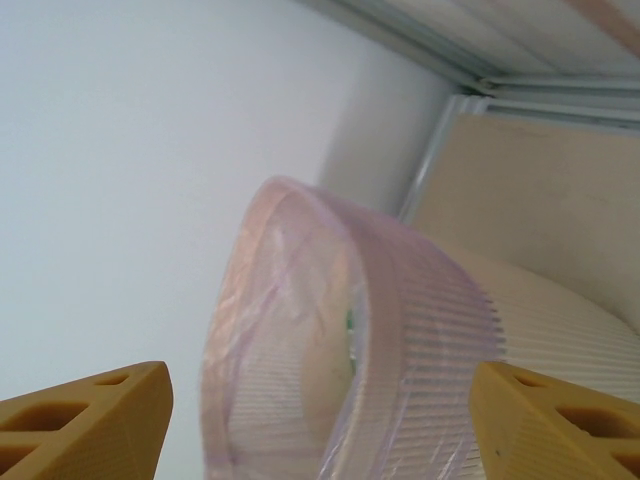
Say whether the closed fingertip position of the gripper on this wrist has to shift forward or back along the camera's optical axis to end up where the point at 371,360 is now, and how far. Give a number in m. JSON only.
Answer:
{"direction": "forward", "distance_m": 0.068}

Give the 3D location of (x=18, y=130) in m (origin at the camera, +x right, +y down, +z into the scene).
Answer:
(-0.366, -0.131, 0.477)

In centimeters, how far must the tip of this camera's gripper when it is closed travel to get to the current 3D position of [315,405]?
35.7

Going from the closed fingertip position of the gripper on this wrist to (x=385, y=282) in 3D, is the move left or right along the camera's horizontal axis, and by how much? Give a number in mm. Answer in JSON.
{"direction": "right", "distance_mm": 31}

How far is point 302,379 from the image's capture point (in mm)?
428

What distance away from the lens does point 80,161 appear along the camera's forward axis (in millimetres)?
514

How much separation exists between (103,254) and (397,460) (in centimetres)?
53.0

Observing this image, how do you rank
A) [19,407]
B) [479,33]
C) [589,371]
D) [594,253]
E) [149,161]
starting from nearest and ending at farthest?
[19,407]
[589,371]
[594,253]
[479,33]
[149,161]

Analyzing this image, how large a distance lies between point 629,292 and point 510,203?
0.528 ft

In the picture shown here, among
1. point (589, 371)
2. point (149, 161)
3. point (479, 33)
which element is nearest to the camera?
point (589, 371)

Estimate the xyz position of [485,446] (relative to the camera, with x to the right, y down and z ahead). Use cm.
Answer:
(3.7, 4.7, 8.7)

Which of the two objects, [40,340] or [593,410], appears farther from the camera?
[40,340]

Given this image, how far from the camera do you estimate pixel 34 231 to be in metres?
0.527

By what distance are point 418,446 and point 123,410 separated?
154 mm

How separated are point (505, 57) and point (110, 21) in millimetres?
491

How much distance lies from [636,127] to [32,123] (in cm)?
67.1

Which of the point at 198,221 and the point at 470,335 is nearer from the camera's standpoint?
the point at 470,335

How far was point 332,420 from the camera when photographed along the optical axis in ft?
1.341

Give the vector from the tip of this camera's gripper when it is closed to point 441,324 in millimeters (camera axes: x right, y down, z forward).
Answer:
(60, 9, 98)

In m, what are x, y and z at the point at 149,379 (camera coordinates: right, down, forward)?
(-0.036, 0.030, 0.083)

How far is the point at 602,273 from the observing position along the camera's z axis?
1.198 ft

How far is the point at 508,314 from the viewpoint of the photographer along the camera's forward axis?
23.1cm

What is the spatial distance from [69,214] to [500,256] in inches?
22.18

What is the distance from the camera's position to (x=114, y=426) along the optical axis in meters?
0.070

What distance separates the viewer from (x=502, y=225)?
47.3cm

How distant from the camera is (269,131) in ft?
1.939
